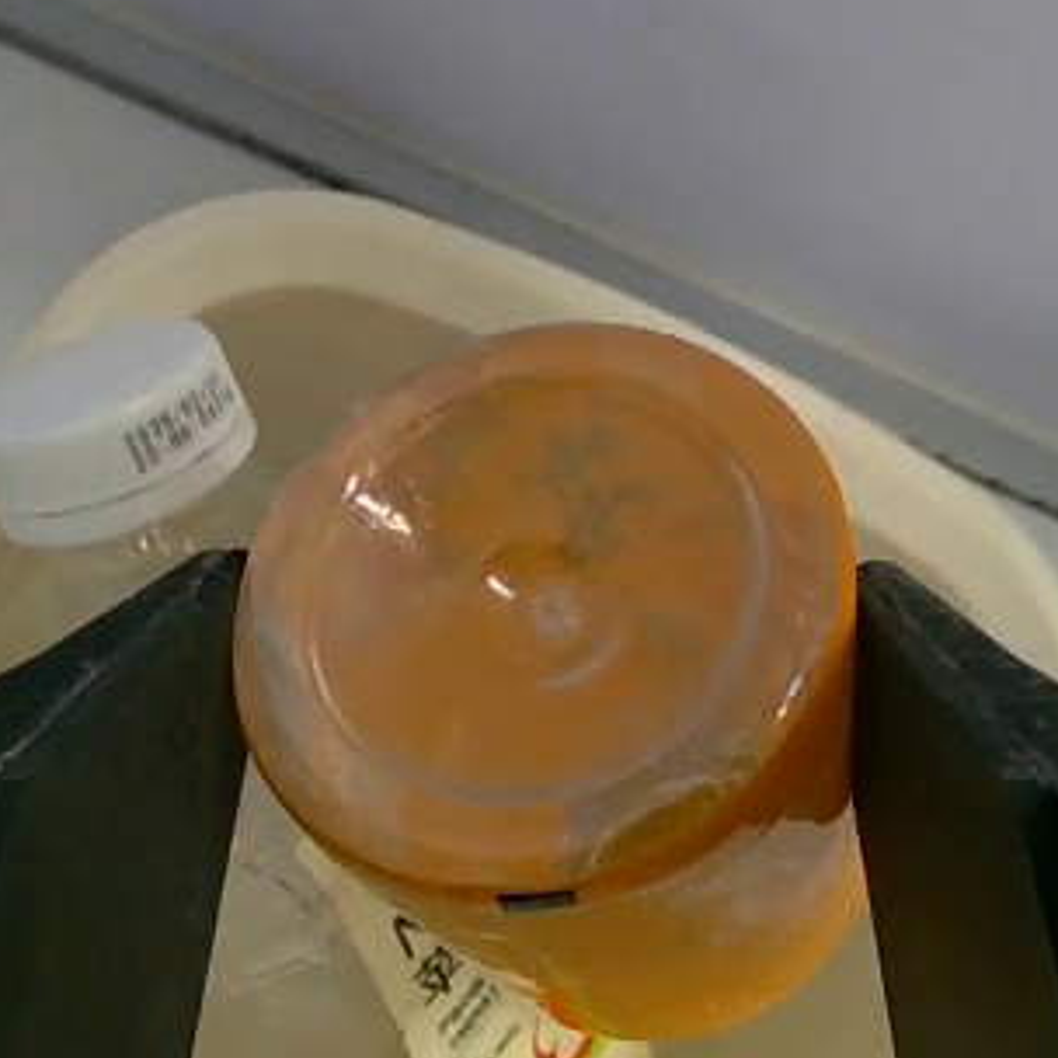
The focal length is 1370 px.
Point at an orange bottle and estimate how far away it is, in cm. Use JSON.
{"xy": [548, 610], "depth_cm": 13.0}
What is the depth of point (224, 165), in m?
0.532
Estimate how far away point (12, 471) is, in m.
0.192
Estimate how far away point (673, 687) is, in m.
0.122
